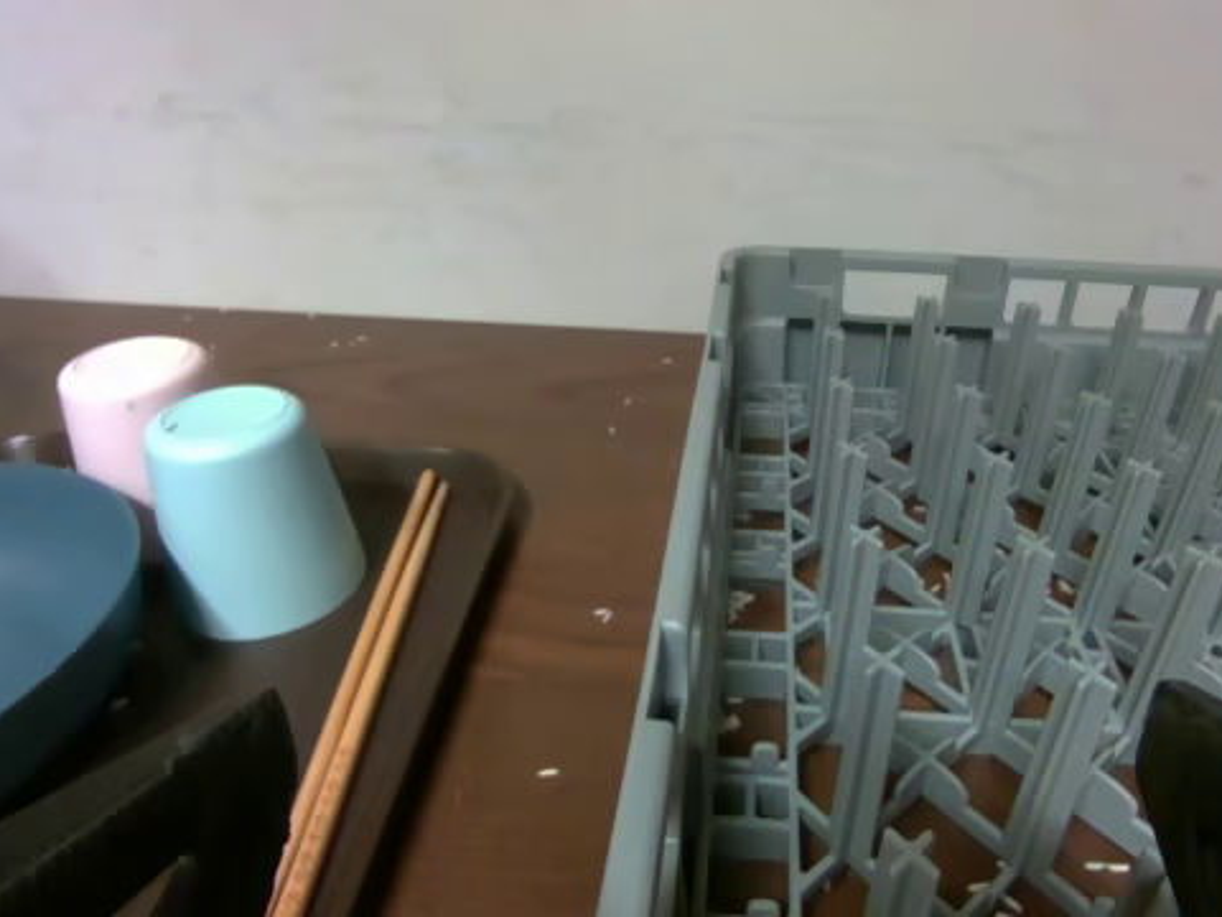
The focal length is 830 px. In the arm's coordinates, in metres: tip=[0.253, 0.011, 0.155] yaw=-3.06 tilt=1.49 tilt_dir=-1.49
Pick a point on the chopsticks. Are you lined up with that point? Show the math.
Chopsticks: pixel (372, 666)
Where the gripper would land if lowered straight down: below the picture
Offset right in the picture ≈ -0.132 m
Offset up in the picture ≈ 0.164 m
Picture right, in the arm's axes = (cos(yaw), sin(yaw)) = (cos(-3.06), sin(-3.06)) = (-0.997, -0.082)
Picture up, in the arm's axes = (-sin(yaw), cos(yaw)) = (0.082, -0.997)
Move = offset right × picture right + offset up × picture up = -0.132 × (-0.997, -0.082) + 0.164 × (0.082, -0.997) = (0.145, -0.153) m
Goal = tip + move = (0.253, 0.011) + (0.145, -0.153) = (0.398, -0.142) m
Distance to move = √(0.145² + (-0.153)²) = 0.211 m
Lined up (within 0.02 m)? 0.211 ≥ 0.02, so no
